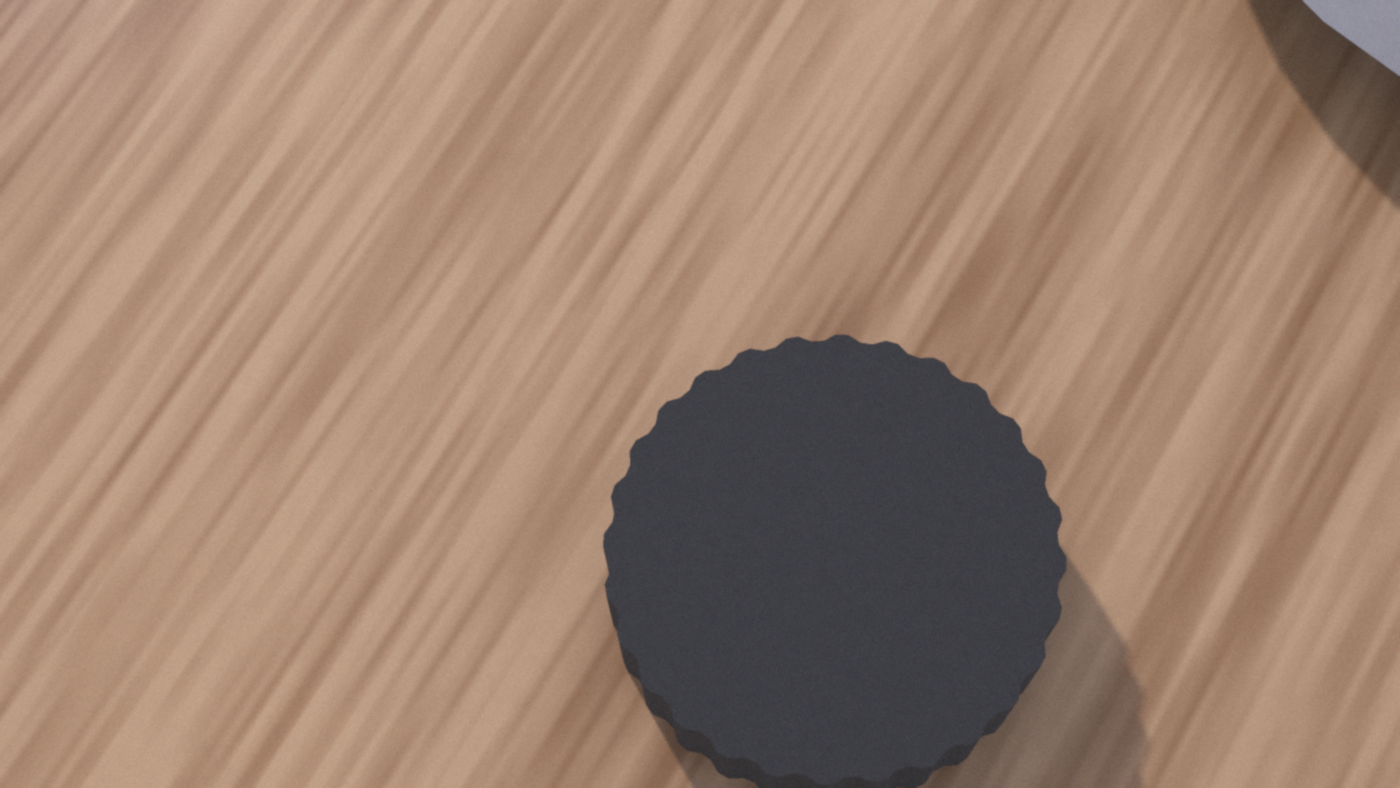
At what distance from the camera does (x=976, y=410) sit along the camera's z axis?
0.895ft

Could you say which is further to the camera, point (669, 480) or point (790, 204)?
point (790, 204)

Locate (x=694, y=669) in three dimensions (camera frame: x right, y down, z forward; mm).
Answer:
(-1, 33, 263)

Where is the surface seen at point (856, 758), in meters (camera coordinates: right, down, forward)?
(0.019, 0.044, 0.259)

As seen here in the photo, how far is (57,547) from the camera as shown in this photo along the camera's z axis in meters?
0.286

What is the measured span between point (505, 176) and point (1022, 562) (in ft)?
0.300

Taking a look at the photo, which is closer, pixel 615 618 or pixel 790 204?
pixel 615 618

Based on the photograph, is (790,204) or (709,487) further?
(790,204)

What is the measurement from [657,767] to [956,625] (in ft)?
0.141

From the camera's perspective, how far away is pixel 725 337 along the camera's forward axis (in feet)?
0.964

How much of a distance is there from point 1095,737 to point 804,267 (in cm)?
7.4

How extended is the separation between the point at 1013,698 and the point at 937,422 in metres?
0.036

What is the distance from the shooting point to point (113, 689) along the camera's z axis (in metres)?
0.280

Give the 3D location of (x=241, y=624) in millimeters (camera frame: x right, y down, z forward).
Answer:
(-60, 30, 282)

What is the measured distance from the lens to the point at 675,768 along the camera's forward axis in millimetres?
275

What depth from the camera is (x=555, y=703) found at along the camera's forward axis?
278mm

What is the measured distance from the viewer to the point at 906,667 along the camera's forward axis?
263 mm

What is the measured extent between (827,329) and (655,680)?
58 mm

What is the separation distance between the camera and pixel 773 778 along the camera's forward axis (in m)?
0.261

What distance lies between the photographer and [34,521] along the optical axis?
287 millimetres

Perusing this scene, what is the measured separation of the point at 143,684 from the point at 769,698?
0.082 metres
